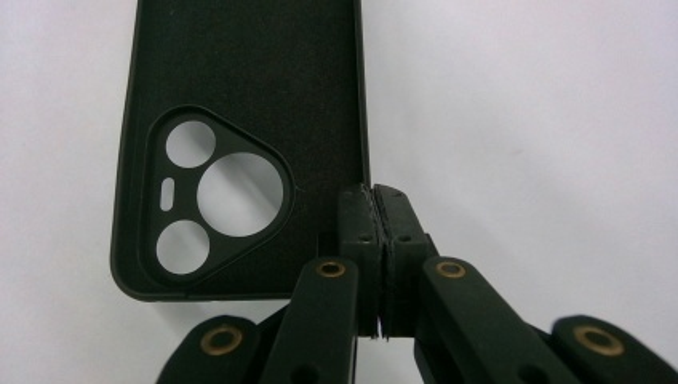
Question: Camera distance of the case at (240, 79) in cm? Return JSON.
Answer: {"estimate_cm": 11.1}

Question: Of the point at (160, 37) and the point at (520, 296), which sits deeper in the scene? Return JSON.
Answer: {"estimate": "point at (520, 296)"}

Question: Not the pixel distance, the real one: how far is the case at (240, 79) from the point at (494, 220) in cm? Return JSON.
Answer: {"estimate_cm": 12.6}

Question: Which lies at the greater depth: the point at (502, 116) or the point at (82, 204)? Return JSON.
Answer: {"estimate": "point at (502, 116)"}

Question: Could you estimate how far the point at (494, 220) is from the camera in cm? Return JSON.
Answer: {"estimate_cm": 16.1}

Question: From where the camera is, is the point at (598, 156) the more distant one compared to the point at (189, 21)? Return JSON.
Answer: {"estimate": true}

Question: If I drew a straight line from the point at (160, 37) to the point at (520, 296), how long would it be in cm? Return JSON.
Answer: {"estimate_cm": 17.5}

